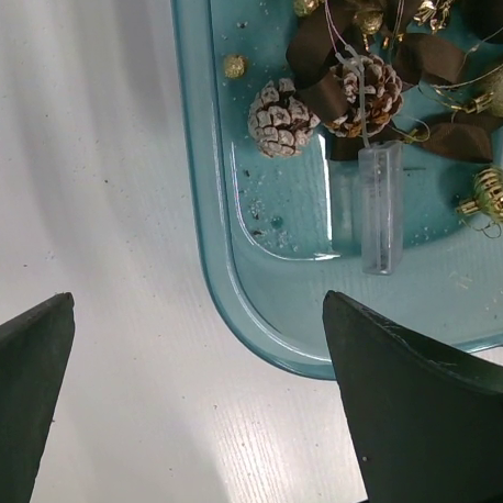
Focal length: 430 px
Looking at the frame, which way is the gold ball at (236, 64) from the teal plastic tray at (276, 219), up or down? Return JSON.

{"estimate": "up"}

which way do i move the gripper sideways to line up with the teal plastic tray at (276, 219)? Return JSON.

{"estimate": "right"}

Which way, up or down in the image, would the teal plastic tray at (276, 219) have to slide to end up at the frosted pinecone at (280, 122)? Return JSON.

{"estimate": "up"}

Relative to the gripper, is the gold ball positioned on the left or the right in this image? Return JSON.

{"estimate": "right"}

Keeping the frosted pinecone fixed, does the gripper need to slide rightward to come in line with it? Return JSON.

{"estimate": true}

